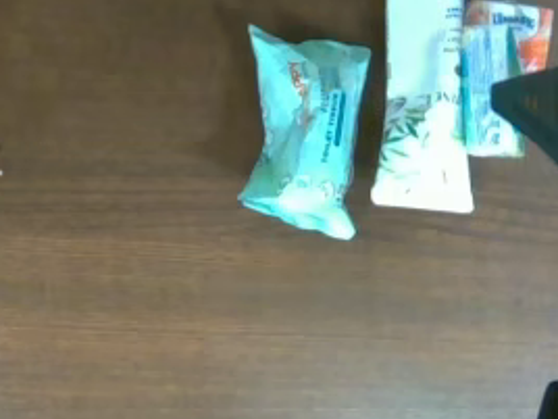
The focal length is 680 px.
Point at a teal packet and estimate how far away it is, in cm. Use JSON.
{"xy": [313, 71], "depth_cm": 39.1}
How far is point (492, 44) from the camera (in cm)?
38.8
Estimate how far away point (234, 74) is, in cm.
43.1
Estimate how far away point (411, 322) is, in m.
0.442
